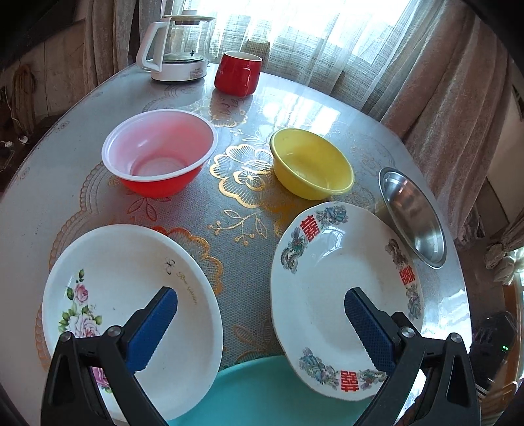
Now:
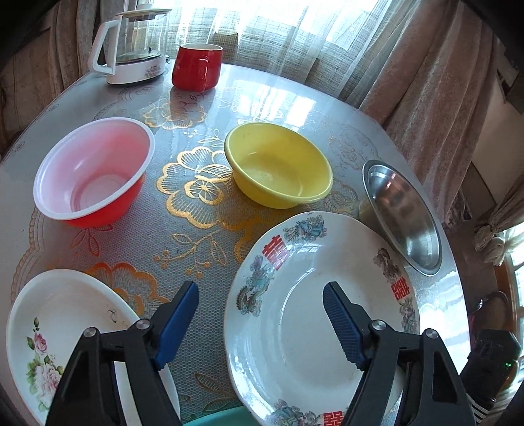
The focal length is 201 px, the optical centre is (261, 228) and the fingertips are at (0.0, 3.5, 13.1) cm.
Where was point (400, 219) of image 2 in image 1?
[411, 222]
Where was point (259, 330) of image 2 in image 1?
[295, 286]
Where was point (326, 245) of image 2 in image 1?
[348, 230]
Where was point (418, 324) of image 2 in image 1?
[422, 308]
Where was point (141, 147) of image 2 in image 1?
[203, 136]
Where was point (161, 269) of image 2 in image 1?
[213, 236]
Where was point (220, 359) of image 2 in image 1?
[257, 314]
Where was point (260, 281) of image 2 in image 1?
[297, 247]
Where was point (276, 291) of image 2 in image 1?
[308, 259]
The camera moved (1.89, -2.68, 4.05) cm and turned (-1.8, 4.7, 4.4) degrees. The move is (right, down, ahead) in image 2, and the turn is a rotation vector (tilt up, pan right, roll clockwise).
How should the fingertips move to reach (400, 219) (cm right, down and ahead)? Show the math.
Same point in image 1: (411, 222)
Lens distortion: too large to triangulate
Depth by eye ≈ 25.2 cm
Right of the camera ≈ 21.1 cm
Down from the camera ≈ -1.4 cm
From the fingertips = (right, down, depth) − fingertips = (21.1, -1.4, 25.2) − (0.0, 3.5, 13.1) = (21.1, -4.9, 12.1) cm
Between the fingers? no
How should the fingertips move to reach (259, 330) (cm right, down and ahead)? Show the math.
Same point in image 1: (295, 286)
Lens distortion: too large to triangulate
Depth by eye ≈ 12.6 cm
Right of the camera ≈ -0.1 cm
Down from the camera ≈ 7.0 cm
From the fingertips = (right, down, depth) − fingertips = (-0.1, 7.0, 12.6) − (0.0, 3.5, 13.1) = (-0.1, 3.5, -0.5) cm
Between the fingers? no
